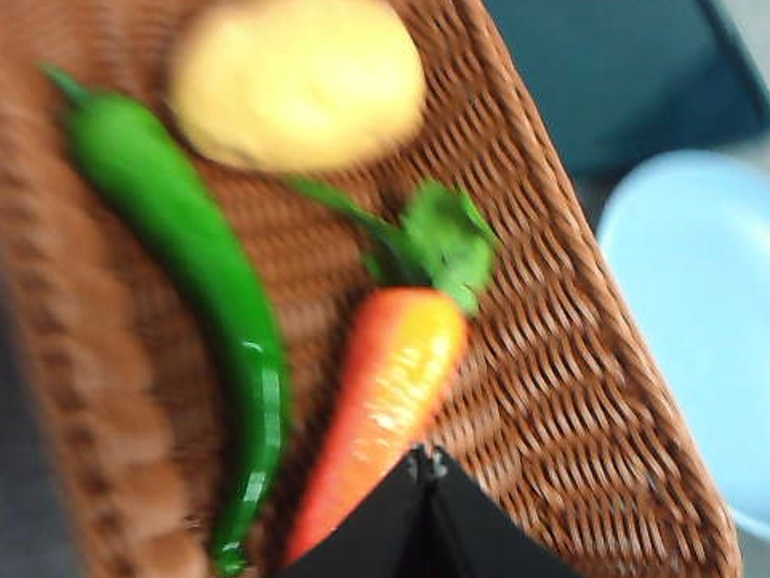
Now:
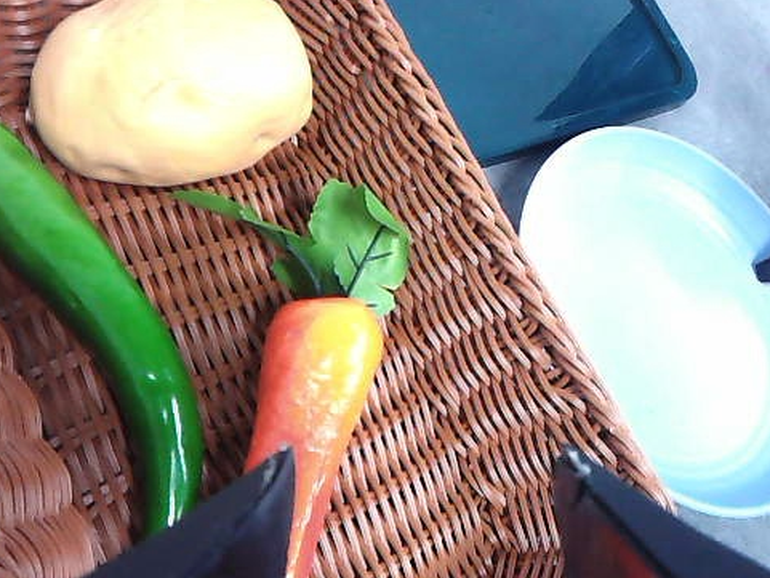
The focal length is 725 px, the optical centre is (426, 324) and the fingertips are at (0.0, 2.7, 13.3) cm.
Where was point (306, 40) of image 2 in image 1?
[417, 49]
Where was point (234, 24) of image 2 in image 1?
[358, 28]
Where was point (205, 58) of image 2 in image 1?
[332, 58]
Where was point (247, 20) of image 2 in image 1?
[370, 26]
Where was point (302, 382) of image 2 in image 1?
[387, 365]
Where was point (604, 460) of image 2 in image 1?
[667, 472]
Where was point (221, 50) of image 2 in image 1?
[346, 52]
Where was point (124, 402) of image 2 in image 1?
[225, 367]
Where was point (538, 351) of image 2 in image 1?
[610, 360]
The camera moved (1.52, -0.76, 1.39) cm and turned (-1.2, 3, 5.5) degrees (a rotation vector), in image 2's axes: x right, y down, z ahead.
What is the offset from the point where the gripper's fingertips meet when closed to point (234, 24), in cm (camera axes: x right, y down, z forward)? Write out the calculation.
Match in image 1: (358, 28)
Lens distortion: small
Without the rotation = (358, 28) rotated by (1.2, -3, -5.5) degrees = (289, 18)
Parallax in x = 289 − 234 = 55 px
Pixels from centre = 289 − 426 = -137 px
Depth = (focal length × move right − pixels from centre × move ahead) / parallax = (725 × 1.52 − (-137) × 1.39) / 55 = (1102 − (-190.43)) / 55 = 1292.43 / 55 = 23.5 cm
Right of the camera = (x − centre x) × depth / focal length = (234 − 426) × 23.5 / 725 = -6.2 cm
Down from the camera = (y − centre y) × depth / focal length = (24 − 324) × 23.5 / 725 = -9.7 cm
Offset = (right, down, depth) − fingertips = (-6.2, -9.7, 23.5) − (0.0, 2.7, 13.3) = (-6.2, -12.4, 10.2) cm
Between the fingers? no
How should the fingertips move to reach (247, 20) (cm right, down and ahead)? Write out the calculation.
Match in image 1: (370, 26)
Lens distortion: small
Without the rotation = (370, 26) rotated by (1.2, -3, -5.5) degrees = (301, 15)
Parallax in x = 301 − 247 = 54 px
Pixels from centre = 301 − 426 = -125 px
Depth = (focal length × move right − pixels from centre × move ahead) / parallax = (725 × 1.52 − (-125) × 1.39) / 54 = (1102 − (-173.75)) / 54 = 1275.75 / 54 = 23.6 cm
Right of the camera = (x − centre x) × depth / focal length = (247 − 426) × 23.6 / 725 = -5.8 cm
Down from the camera = (y − centre y) × depth / focal length = (20 − 324) × 23.6 / 725 = -9.9 cm
Offset = (right, down, depth) − fingertips = (-5.8, -9.9, 23.6) − (0.0, 2.7, 13.3) = (-5.8, -12.6, 10.3) cm
Between the fingers? no
